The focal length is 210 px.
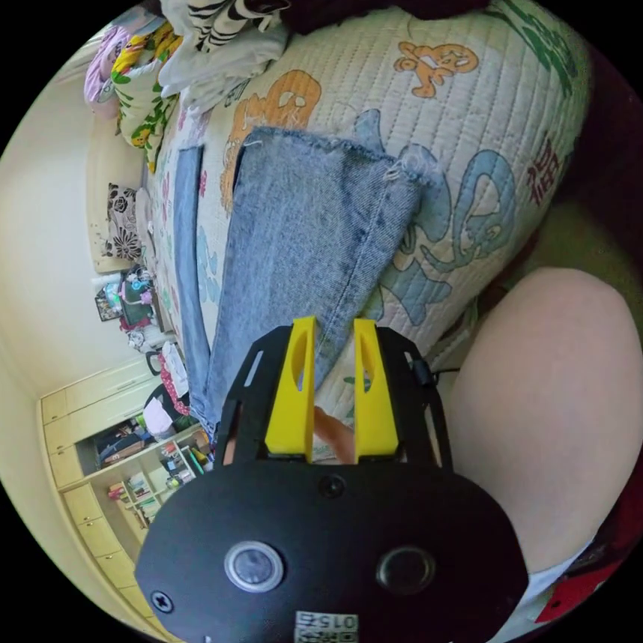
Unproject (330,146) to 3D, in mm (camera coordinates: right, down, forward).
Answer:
(5, -154, 148)

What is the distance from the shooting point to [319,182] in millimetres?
170

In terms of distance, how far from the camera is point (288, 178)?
0.193m

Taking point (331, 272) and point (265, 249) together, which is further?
point (265, 249)

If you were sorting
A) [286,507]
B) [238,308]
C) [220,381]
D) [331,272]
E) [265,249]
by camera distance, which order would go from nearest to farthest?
1. [286,507]
2. [331,272]
3. [265,249]
4. [238,308]
5. [220,381]

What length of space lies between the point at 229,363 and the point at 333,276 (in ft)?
1.352

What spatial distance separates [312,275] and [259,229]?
0.109m

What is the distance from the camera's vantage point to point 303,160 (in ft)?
0.567

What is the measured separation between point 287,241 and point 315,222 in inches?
1.85

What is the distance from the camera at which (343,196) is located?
16.0 centimetres

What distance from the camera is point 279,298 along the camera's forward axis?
0.261 m

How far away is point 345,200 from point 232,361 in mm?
434

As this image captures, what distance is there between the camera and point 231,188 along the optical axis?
0.951 ft

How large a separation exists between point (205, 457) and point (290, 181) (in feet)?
11.861

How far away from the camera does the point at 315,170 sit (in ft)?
0.553

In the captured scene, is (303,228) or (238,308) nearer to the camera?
(303,228)

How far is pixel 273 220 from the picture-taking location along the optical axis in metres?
0.230

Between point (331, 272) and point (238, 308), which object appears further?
point (238, 308)

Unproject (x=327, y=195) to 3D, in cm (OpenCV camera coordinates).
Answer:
(0.4, -11.2, 16.9)

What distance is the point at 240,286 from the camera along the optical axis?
32.7cm

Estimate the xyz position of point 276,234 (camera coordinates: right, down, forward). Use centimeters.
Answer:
(-5.3, -10.1, 23.2)

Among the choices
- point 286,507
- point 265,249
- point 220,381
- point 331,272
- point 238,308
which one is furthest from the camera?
point 220,381

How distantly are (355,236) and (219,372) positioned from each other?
556mm
